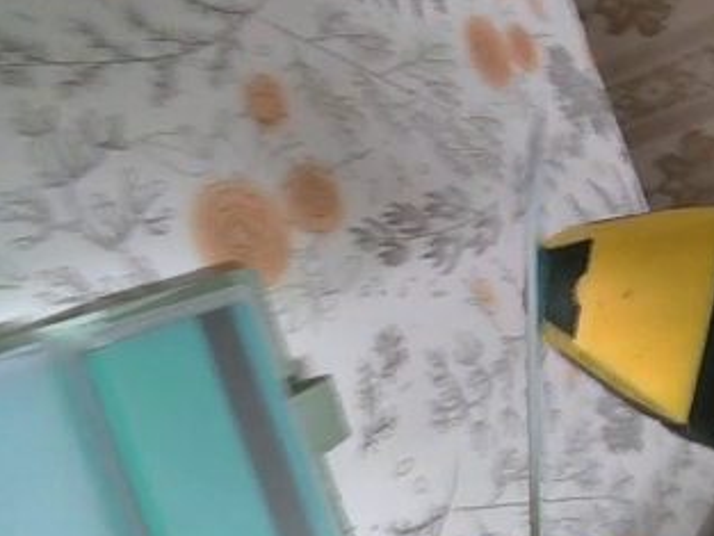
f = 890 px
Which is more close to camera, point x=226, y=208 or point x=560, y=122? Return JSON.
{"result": "point x=226, y=208"}

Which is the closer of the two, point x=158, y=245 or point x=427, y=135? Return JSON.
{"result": "point x=158, y=245"}

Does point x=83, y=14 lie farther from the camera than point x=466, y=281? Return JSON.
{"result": false}

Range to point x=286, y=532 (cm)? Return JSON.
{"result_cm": 27.3}

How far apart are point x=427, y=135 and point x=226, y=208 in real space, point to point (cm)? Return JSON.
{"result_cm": 13.0}

